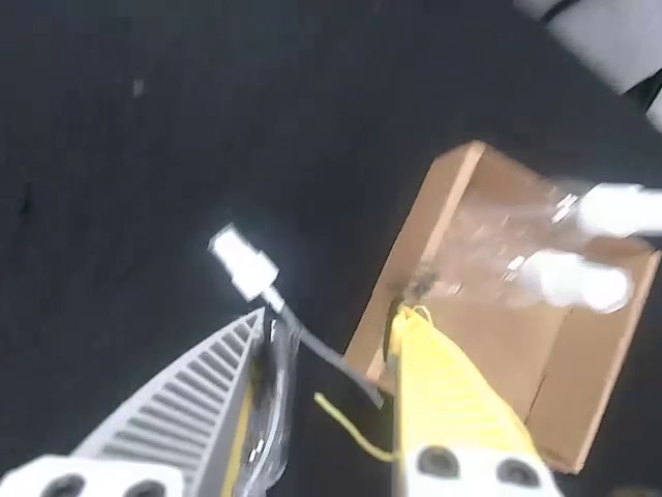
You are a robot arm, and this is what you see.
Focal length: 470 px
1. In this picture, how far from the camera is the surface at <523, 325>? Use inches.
13.5 inches
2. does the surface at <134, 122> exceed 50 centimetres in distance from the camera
no
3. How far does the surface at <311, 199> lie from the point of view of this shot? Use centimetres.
31.1 centimetres
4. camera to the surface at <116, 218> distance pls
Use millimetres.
285 millimetres
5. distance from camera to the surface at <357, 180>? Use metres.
0.318 metres
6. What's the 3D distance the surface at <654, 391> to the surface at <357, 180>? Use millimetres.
291 millimetres
